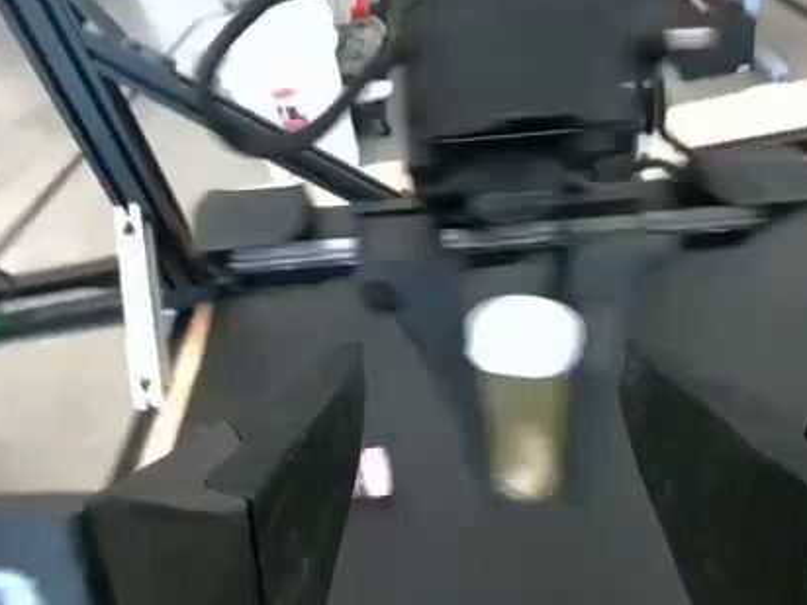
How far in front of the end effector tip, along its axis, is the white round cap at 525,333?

Approximately 2.3in.

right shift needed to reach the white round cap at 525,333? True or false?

True.

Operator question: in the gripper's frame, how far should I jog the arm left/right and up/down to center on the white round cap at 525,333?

0.6in to the right, 1.0in down.

